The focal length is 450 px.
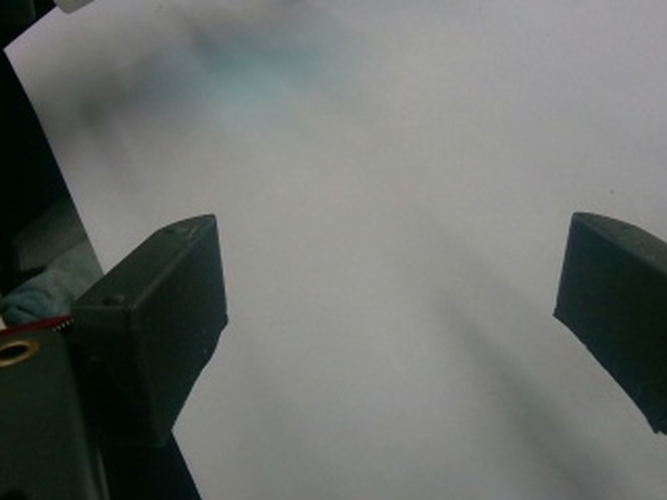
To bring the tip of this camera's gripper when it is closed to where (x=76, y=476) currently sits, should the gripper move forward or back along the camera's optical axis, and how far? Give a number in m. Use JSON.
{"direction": "back", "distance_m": 0.063}

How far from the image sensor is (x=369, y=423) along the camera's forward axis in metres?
0.15

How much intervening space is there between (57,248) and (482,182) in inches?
54.31

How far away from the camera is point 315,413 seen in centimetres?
16.5

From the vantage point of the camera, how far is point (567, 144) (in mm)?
178

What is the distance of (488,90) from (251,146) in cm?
12.8

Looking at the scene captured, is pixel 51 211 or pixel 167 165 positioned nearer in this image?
pixel 167 165

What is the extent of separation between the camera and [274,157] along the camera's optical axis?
24.4cm

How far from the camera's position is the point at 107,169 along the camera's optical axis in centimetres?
30.0

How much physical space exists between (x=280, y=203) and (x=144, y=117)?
15.2 centimetres

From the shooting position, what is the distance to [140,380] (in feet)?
0.23

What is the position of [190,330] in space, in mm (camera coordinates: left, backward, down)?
(26, -86, 15)

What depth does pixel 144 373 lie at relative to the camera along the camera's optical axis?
71mm

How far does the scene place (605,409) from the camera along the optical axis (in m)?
0.13

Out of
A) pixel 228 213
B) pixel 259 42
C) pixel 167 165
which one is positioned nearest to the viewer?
pixel 228 213

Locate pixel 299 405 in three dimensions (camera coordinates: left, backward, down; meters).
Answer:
(0.013, -0.169, 0.058)

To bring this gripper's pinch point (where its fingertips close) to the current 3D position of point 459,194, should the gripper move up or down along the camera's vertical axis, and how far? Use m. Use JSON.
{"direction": "up", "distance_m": 0.032}

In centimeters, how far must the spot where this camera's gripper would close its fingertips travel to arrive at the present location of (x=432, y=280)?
6.5

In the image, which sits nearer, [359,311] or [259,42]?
[359,311]

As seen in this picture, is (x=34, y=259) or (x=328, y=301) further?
(x=34, y=259)

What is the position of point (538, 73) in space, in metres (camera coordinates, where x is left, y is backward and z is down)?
(-0.094, -0.202, -0.081)

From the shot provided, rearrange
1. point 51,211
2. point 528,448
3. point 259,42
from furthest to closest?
point 51,211 > point 259,42 > point 528,448

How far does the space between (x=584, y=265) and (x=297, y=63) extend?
233mm

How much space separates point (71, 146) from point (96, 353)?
317mm

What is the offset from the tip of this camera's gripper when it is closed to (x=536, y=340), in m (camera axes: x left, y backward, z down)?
(-0.052, -0.035, 0.022)

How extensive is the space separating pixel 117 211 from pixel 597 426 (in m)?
0.26

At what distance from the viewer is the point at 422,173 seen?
20.0 cm
